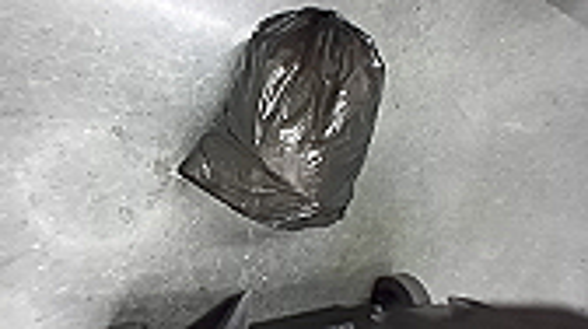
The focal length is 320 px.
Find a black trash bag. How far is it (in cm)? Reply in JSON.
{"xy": [306, 113], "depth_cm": 42.1}
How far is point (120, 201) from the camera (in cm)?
54.2
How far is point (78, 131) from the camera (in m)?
0.506
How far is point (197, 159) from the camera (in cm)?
47.6
